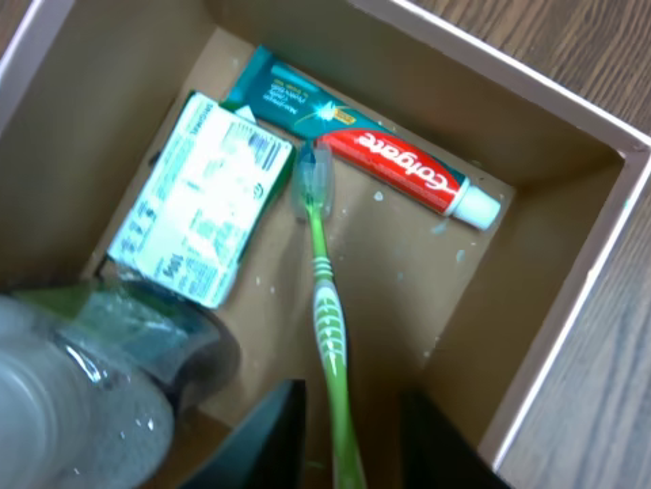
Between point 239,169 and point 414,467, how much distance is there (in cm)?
16.0

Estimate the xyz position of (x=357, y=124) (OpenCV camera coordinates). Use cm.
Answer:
(1.6, -5.8, 21.4)

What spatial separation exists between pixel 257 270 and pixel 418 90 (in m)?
0.118

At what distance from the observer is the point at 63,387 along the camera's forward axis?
118mm

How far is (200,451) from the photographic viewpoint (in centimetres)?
19.8

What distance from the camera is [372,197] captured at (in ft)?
0.751

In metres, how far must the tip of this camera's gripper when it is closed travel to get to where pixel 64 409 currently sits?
0.075

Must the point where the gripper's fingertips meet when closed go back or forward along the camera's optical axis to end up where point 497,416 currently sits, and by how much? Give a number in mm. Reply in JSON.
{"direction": "forward", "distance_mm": 38}

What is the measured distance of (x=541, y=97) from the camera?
5.31 inches

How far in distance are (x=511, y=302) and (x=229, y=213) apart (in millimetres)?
128

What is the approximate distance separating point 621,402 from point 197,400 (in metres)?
0.218

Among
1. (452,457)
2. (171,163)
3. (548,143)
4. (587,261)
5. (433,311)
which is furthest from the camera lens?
(433,311)

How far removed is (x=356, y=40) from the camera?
165 millimetres

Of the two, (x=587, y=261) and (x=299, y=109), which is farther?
(x=299, y=109)

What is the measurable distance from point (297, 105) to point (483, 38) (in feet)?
0.347

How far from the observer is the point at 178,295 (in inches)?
8.24

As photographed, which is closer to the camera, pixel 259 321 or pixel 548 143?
pixel 548 143

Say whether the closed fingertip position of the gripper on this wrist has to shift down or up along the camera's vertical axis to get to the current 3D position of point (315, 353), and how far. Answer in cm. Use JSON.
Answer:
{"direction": "down", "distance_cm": 2.3}

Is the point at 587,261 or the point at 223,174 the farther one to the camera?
the point at 223,174

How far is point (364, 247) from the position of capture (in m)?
0.229

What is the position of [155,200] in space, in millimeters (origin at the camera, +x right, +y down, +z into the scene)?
(-77, -20, 204)

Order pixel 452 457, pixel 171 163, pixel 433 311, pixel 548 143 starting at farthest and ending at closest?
pixel 433 311, pixel 171 163, pixel 548 143, pixel 452 457

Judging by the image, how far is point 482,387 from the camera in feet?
0.504

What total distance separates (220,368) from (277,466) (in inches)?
6.08

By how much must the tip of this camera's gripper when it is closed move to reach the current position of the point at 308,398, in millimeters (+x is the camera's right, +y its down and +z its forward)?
(-13, 46, 136)

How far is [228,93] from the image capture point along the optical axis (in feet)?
0.748

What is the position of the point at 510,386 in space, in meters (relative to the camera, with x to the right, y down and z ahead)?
(0.058, 0.044, 0.134)
